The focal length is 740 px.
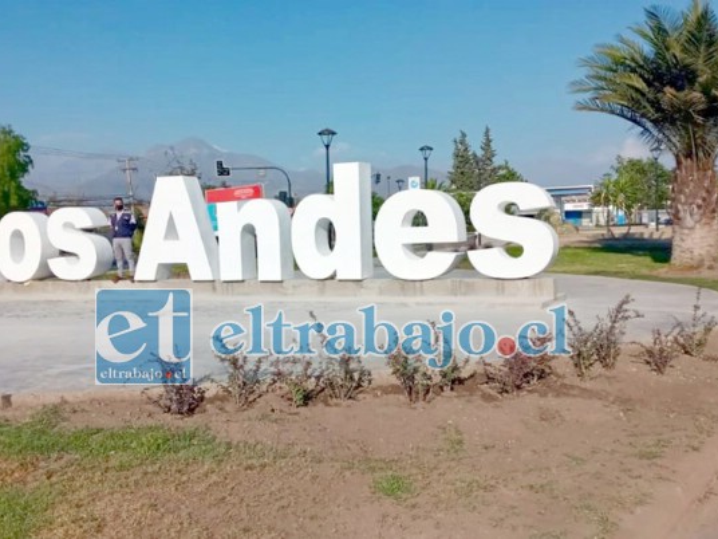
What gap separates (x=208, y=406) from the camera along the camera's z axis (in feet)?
20.4

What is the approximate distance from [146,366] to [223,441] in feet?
9.13

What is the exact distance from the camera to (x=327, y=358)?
7.54 meters

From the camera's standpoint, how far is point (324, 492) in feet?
14.7

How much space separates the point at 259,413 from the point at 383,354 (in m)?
2.37

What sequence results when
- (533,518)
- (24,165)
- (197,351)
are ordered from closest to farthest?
(533,518), (197,351), (24,165)

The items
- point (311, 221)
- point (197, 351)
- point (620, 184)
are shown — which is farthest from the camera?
point (620, 184)

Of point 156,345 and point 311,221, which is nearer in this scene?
point 156,345

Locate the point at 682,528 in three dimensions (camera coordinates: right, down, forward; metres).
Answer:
(1.95, 1.56, 4.51)

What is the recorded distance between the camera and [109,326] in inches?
451

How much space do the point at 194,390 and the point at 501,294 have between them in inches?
309

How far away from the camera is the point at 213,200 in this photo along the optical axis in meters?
30.7

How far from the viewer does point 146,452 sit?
5.12m

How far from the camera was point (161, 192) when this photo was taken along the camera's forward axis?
562 inches

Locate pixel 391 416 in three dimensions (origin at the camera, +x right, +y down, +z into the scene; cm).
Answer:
(27, 120, 602)

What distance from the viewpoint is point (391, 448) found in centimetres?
536

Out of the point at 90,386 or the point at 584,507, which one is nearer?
the point at 584,507

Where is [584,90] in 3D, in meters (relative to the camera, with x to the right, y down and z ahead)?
(6.08, -4.82, 20.11)

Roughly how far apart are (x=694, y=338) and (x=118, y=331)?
7744mm

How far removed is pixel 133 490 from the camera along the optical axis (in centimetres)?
443

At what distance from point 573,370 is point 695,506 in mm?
2571

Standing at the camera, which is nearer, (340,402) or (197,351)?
(340,402)

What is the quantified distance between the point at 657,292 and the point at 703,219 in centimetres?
659
